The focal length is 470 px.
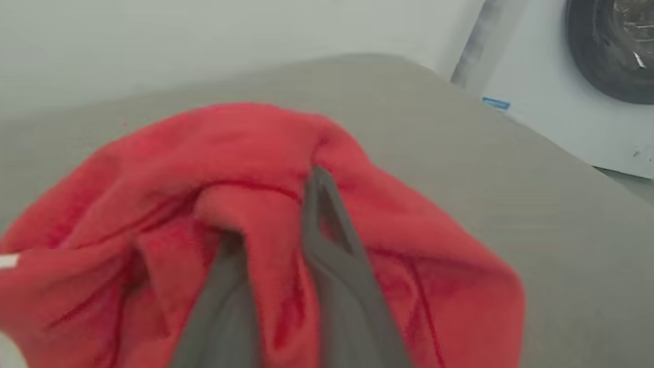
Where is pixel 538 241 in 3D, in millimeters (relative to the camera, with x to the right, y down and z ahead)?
(159, 43, 363)

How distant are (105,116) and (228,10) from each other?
1.183 feet

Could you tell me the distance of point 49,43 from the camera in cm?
49.5

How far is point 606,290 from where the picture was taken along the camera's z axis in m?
0.344

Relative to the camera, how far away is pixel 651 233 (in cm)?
41.2

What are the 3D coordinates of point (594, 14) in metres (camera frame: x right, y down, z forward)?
(0.492, -0.313, 0.854)

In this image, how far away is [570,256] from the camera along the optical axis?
0.360m

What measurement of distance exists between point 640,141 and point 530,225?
0.863 metres

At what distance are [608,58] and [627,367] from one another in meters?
0.802

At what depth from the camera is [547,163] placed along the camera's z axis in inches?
17.95

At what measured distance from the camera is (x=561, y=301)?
1.059 feet

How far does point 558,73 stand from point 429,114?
598mm

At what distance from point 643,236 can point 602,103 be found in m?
0.688

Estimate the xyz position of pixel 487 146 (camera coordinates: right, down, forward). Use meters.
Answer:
(0.151, -0.036, 0.450)

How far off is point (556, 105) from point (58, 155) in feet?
3.115

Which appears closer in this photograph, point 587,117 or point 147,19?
point 147,19

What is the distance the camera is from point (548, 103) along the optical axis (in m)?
0.966

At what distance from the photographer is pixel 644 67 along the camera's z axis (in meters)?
0.938

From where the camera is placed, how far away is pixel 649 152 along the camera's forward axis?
3.479ft
